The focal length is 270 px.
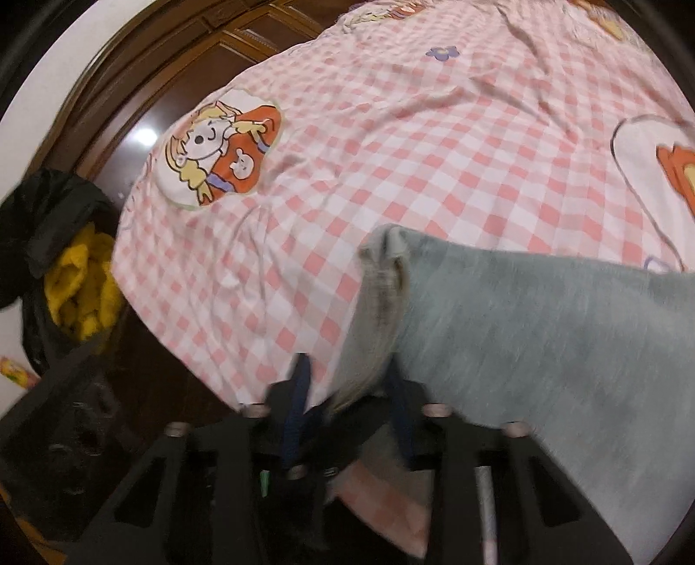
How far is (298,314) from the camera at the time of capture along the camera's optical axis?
21.1 cm

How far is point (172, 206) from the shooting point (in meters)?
0.325

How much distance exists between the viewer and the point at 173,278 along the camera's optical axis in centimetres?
32.6

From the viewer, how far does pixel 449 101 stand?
0.788ft

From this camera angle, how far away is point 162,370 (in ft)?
1.609

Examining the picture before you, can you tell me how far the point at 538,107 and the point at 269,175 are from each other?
34.0 cm

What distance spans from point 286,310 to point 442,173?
17.5 cm

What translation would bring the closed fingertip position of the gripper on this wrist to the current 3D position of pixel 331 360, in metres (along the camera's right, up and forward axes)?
(-0.013, -0.012, 0.060)

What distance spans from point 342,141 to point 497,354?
276mm

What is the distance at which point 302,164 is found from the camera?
286 mm

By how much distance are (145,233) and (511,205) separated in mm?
478

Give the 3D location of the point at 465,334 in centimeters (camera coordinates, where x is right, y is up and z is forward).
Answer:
(6.3, -2.2, 13.5)

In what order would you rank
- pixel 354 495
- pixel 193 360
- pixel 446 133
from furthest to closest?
pixel 193 360
pixel 446 133
pixel 354 495

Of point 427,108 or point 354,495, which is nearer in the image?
point 354,495

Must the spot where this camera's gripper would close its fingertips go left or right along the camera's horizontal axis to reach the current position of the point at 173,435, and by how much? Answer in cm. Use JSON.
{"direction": "left", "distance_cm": 5.7}

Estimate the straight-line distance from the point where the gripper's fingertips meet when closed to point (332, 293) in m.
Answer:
0.074

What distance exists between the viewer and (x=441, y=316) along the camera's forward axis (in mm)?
145

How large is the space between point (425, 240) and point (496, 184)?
0.090 m

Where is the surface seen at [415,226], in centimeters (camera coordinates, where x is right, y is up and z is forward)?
(4.7, 4.7, 18.1)

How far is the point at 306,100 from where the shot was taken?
0.345 m

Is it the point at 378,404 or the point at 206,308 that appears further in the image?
the point at 206,308

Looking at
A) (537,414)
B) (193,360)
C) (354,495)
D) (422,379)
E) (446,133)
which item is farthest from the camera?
(193,360)

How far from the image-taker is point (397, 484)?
0.471ft

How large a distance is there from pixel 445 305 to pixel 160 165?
0.474 meters

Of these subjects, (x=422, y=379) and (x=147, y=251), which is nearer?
(x=422, y=379)

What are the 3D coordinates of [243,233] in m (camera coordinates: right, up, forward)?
(-0.118, 0.066, 0.280)

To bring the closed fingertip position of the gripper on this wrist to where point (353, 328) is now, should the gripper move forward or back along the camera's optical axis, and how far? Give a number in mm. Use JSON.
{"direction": "forward", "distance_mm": 40}
